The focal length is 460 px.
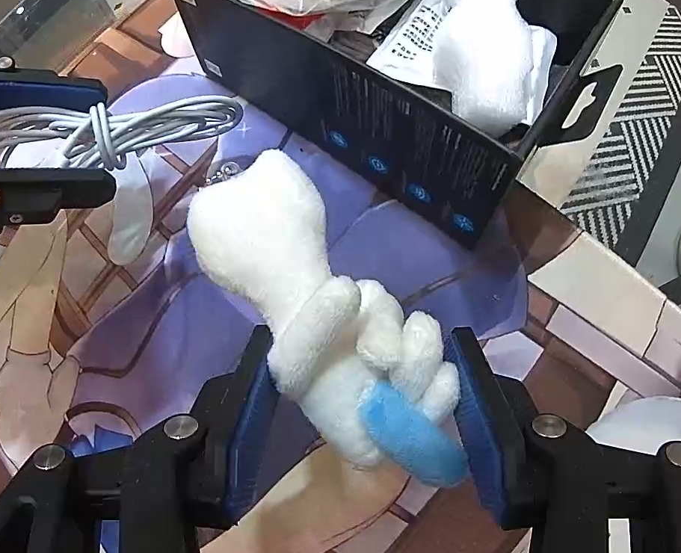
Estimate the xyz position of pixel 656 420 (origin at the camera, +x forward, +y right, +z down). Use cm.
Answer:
(16.5, 14.1, 7.0)

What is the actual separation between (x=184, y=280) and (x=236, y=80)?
0.100 meters

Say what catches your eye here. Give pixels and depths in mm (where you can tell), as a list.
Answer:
- box (402, 152): 163 mm
- cable (102, 140)

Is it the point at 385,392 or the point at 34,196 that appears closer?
the point at 385,392

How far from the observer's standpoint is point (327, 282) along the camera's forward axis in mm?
97

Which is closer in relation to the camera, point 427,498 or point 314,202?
point 314,202

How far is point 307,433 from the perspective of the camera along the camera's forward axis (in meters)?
0.178

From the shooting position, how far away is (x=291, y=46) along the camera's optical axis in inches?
5.98

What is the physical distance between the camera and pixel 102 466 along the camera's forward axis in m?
0.071

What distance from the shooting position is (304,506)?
0.170 m

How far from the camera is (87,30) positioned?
30.5cm

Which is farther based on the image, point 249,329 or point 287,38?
point 249,329

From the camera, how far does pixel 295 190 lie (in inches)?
4.16

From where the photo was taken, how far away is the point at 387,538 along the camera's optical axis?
0.166m

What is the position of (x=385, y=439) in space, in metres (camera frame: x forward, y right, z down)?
(0.091, 0.009, 0.034)

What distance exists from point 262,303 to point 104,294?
139 mm

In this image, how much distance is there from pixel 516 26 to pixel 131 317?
0.208 m

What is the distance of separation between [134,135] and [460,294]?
0.466 feet
